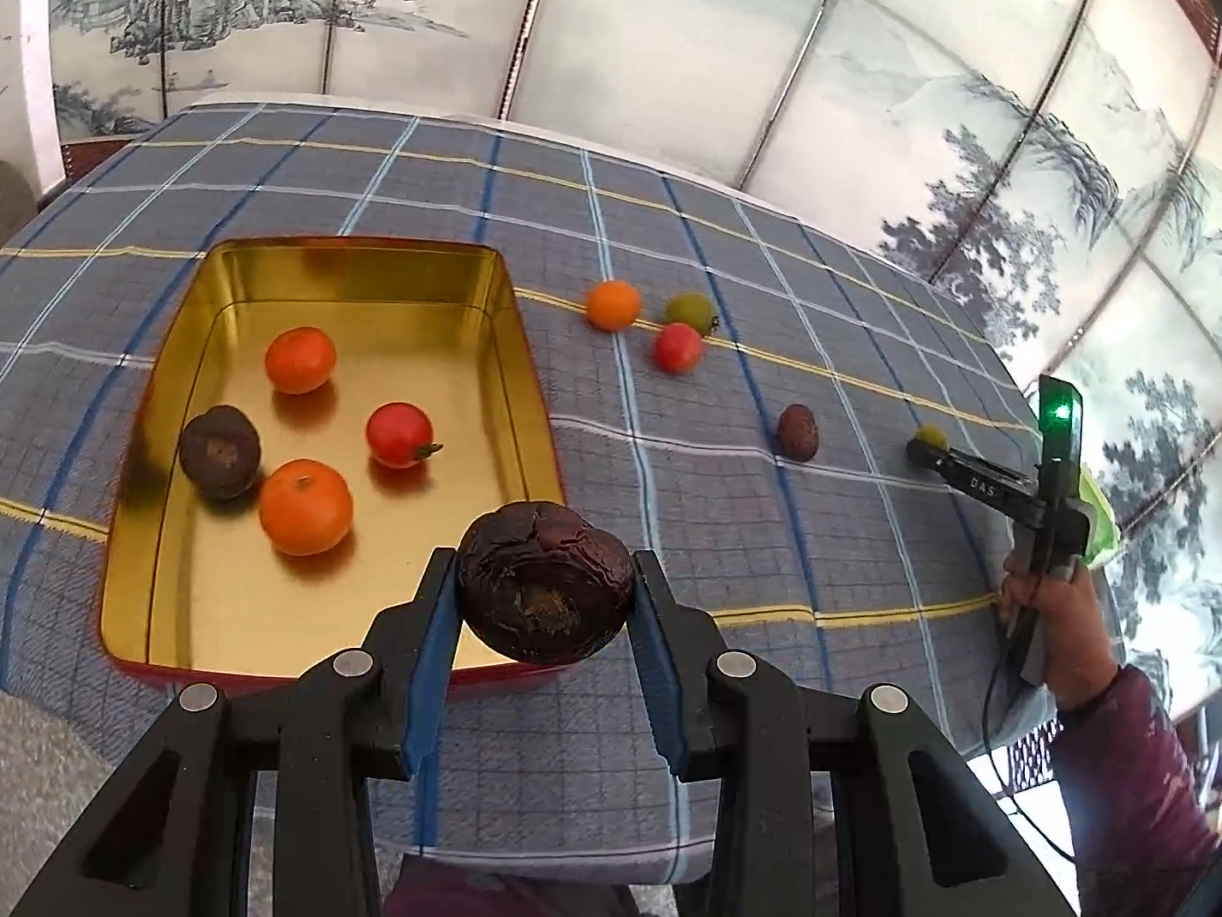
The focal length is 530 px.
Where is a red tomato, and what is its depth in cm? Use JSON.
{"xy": [399, 434], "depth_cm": 23.5}
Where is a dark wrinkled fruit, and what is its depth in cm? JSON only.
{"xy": [543, 590], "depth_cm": 9.9}
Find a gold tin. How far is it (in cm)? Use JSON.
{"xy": [507, 311], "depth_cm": 28.6}
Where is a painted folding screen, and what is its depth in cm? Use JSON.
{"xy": [625, 18], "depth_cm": 72.8}
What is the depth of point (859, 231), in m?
0.935
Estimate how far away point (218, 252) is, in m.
0.249
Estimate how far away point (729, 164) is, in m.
0.935
